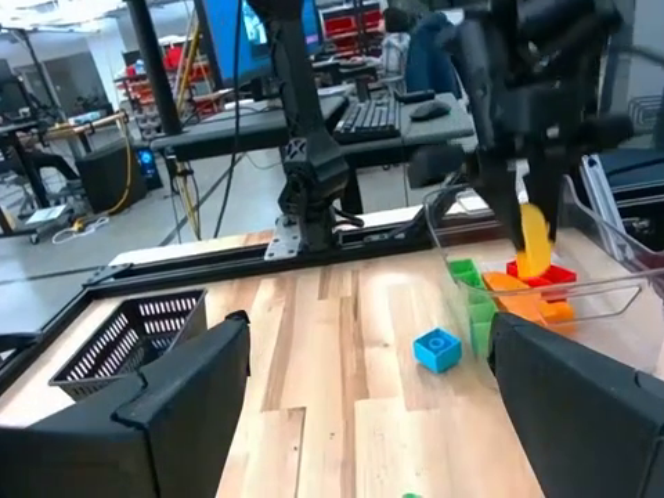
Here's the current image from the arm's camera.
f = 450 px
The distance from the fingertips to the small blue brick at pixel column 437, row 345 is 0.329 metres.
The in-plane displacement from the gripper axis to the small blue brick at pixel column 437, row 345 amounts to 0.087 metres to the right and 0.169 metres down.
